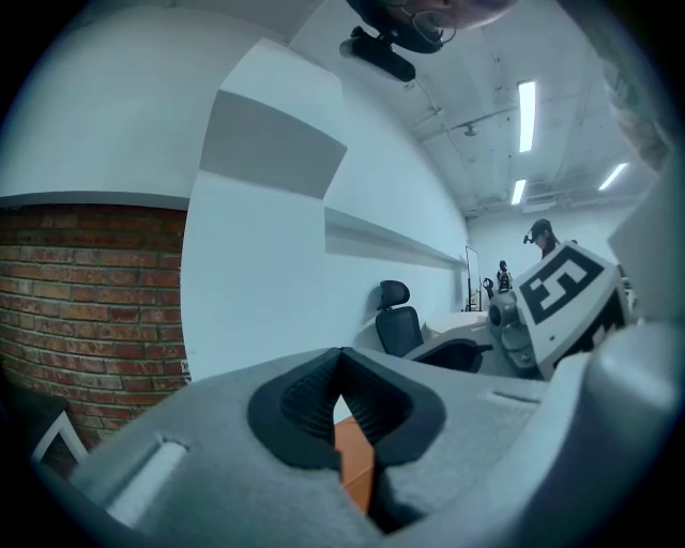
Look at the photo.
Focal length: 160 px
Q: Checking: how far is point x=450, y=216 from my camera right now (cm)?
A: about 205.9 cm
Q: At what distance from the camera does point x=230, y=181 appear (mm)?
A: about 351 mm
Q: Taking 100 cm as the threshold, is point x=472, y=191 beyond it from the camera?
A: yes
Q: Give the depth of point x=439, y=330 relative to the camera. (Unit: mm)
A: about 1150 mm
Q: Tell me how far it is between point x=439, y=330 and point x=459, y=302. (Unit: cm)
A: about 205.8 cm
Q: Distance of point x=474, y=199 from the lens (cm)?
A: about 278.4 cm
